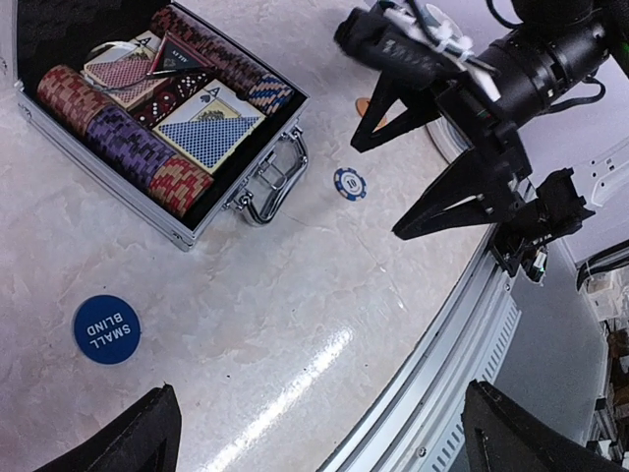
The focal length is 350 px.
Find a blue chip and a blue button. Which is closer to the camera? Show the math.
Blue chip: pixel (350, 184), depth ≈ 36.7 cm
Blue button: pixel (105, 322), depth ≈ 20.5 cm
Comparison: 20.5 < 36.7
Answer: blue button
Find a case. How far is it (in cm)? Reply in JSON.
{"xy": [49, 33], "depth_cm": 19.4}
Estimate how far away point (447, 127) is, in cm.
51.6
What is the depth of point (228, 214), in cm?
28.7
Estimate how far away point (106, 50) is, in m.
0.242
